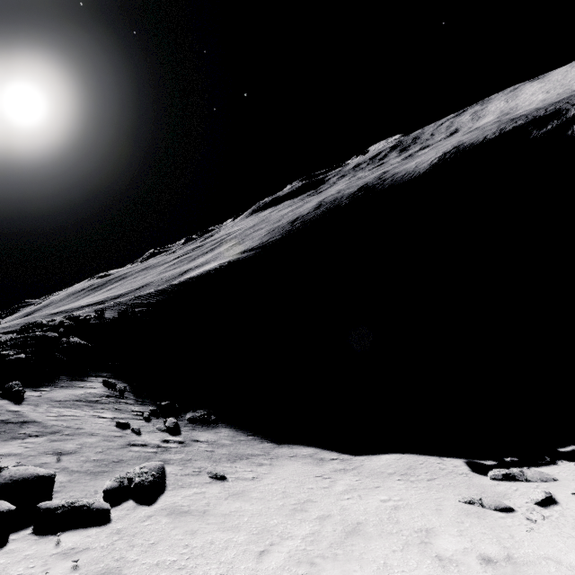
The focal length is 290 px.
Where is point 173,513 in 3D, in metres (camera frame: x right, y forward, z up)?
(-3.67, 9.28, -7.29)

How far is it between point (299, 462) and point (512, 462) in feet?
34.9

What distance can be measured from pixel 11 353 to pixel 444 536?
83.1 ft

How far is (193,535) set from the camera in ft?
27.6

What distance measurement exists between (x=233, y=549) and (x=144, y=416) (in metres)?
10.3

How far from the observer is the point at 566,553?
877 cm

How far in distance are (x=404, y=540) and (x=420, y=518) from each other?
1657 millimetres

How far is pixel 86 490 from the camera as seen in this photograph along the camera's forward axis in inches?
388

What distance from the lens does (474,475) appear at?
13.7 m

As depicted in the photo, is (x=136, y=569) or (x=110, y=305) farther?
(x=110, y=305)

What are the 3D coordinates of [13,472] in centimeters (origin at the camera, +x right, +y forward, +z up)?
(-873, 915, -588)

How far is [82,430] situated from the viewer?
1331cm

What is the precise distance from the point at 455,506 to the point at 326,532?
5832 millimetres

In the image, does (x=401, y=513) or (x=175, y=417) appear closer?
(x=401, y=513)

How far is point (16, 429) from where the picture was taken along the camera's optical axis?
12.5 metres

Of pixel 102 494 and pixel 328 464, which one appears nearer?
pixel 102 494

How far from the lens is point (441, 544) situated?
361 inches

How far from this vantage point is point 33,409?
14.2 meters

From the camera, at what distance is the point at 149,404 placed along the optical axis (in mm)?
17797

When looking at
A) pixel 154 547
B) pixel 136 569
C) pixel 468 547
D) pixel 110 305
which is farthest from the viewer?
pixel 110 305

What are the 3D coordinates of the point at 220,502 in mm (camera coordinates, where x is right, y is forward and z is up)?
(-2395, 10289, -7701)

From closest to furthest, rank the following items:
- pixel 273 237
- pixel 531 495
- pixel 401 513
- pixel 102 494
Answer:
pixel 102 494 < pixel 401 513 < pixel 531 495 < pixel 273 237

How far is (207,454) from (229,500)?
12.1 feet
